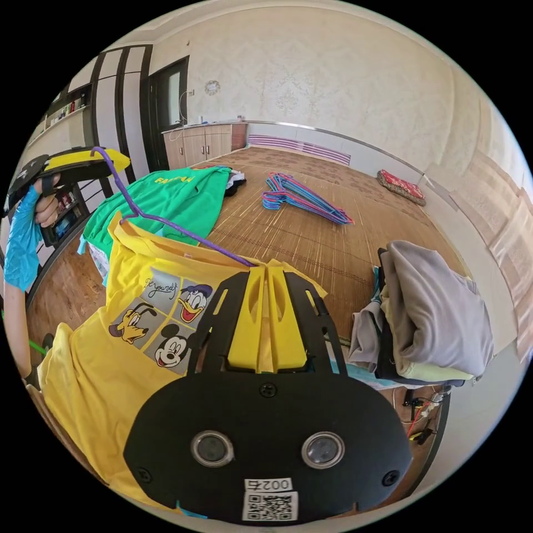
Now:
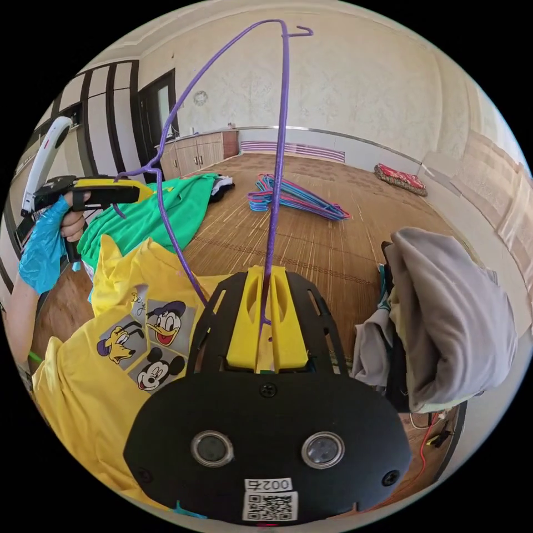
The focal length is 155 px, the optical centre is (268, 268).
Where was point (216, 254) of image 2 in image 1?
[236, 246]
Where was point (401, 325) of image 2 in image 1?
[389, 312]
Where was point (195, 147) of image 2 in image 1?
[203, 137]
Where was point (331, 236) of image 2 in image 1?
[334, 238]
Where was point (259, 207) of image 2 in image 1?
[271, 206]
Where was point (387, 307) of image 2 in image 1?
[379, 301]
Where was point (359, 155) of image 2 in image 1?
[364, 159]
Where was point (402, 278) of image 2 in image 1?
[392, 278]
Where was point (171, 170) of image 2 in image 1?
[176, 157]
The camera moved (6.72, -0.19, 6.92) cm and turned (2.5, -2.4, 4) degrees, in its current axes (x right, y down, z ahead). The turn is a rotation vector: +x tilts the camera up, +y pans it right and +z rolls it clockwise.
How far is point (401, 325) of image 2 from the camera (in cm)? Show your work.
Match in image 1: (389, 312)
Lens distortion: too large to triangulate
Estimated depth ~ 18.2 cm
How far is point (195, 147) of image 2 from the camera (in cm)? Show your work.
Match in image 1: (203, 137)
Lens distortion: too large to triangulate
Estimated depth ~ 183.2 cm
